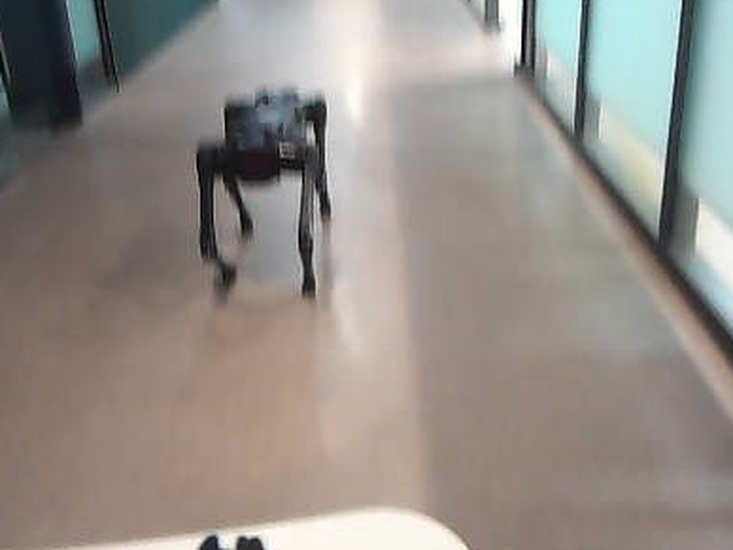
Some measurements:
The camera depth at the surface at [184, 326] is 2.33 m.
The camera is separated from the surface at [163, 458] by 1.80 m.
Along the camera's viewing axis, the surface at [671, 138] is 2.48 m out.
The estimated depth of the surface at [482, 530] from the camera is 1.59 m.
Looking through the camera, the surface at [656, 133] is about 2.67 m away.
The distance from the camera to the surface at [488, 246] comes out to 2.75 m.
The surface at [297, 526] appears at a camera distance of 0.48 m.
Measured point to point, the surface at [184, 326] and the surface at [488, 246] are 1.01 m apart.
